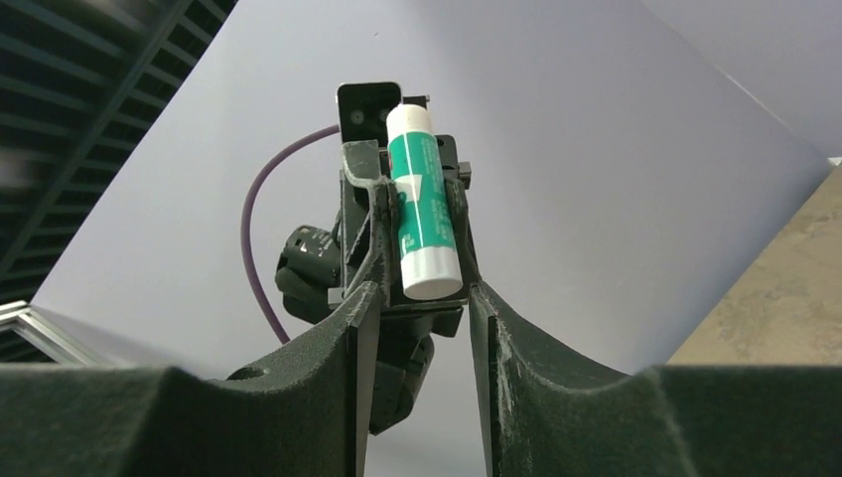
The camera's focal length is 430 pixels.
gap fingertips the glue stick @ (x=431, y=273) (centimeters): 2.0
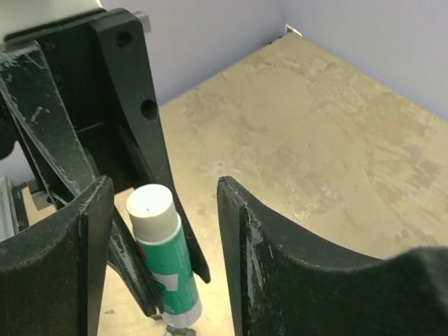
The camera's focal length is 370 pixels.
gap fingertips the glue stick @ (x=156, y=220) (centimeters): 1.5
